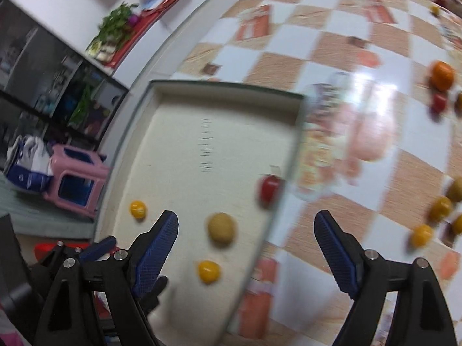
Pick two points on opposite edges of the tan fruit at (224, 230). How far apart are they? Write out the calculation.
Actual span ≈ 2.6 cm
Edge pixels: (207, 230), (237, 230)
Span in the image = 237 - 207 = 30 px
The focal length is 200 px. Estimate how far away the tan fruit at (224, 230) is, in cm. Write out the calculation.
Distance from the camera = focal length * actual span / span in the image = 200 * 2.6 / 30 = 17.3 cm
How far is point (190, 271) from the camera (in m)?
0.181
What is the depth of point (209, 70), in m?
0.258
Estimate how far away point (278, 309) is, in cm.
14.6
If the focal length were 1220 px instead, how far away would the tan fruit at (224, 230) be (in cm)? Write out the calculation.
Distance from the camera = focal length * actual span / span in the image = 1220 * 2.6 / 30 = 105.7 cm
